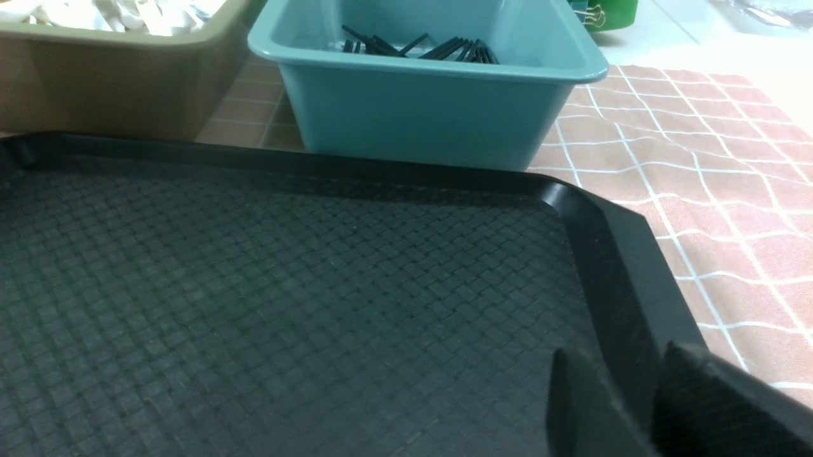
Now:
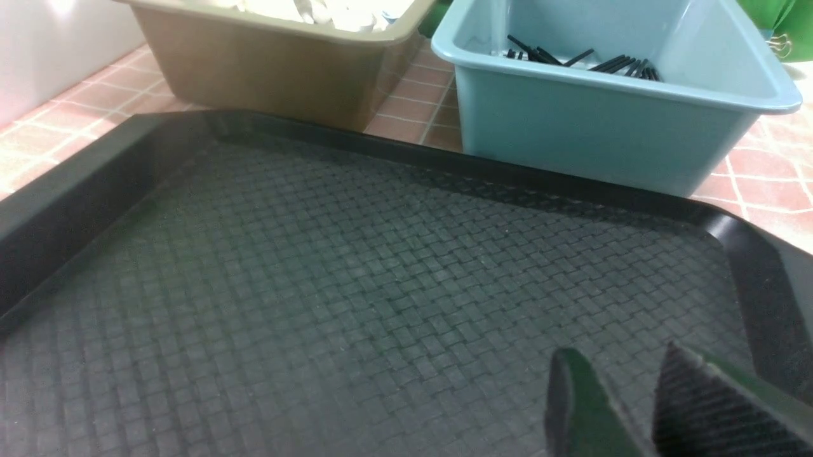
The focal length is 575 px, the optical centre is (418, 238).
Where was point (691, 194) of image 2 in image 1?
[527, 167]
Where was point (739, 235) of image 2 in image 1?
[570, 200]
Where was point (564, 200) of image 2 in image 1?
[410, 188]
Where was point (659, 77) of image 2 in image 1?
[492, 56]
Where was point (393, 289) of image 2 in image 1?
[237, 308]
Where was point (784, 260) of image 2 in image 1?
[608, 219]
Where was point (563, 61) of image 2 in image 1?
[399, 48]
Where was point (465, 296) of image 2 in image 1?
[316, 302]
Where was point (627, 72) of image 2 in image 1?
[461, 54]
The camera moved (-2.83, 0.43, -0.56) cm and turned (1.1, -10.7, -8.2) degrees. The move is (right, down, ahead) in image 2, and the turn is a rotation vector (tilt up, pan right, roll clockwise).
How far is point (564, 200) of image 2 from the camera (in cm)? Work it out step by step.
In image 1: (410, 188)
Lens distortion: small
Without the rotation = (410, 188) rotated by (-1.1, 10.7, 8.2) degrees = (525, 206)
Shift in x = 525 - 564 = -39 px
Pixels from centre = 525 - 418 = 107 px
Depth = (focal length * move right - pixels from centre * move ahead) / shift = (575 * (-2.83) - 107 * (-0.56)) / (-39) = (-1627.25 - (-59.92)) / (-39) = -1567.33 / (-39) = 40.2 cm
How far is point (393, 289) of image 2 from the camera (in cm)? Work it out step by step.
In image 1: (237, 308)
Lens distortion: small
Without the rotation = (237, 308) rotated by (-1.1, 10.7, 8.2) degrees = (341, 298)
Shift in x = 341 - 393 = -52 px
Pixels from centre = 341 - 418 = -77 px
Depth = (focal length * move right - pixels from centre * move ahead) / shift = (575 * (-2.83) - (-77) * (-0.56)) / (-52) = (-1627.25 - 43.12) / (-52) = -1670.37 / (-52) = 32.1 cm
